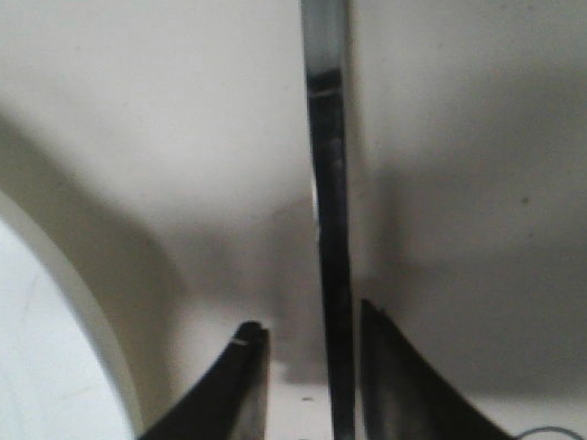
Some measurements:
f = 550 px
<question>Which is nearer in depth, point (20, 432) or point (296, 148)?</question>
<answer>point (296, 148)</answer>
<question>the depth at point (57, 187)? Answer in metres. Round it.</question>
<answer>approximately 0.13 m</answer>
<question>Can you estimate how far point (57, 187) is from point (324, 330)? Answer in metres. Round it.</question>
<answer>approximately 0.07 m</answer>
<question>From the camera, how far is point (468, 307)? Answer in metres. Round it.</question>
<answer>approximately 0.13 m</answer>
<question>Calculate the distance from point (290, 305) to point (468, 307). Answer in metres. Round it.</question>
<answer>approximately 0.04 m</answer>
